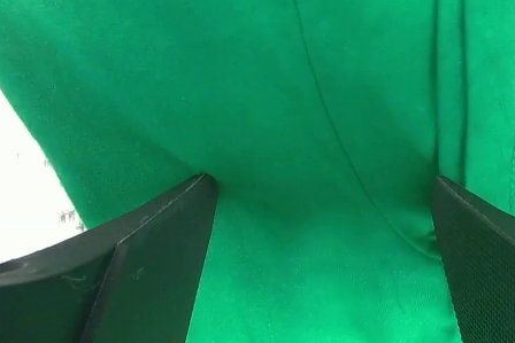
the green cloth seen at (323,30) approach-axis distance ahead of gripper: 1 in
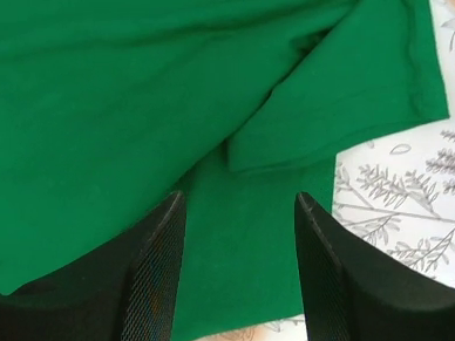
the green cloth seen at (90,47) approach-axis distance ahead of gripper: 5 in
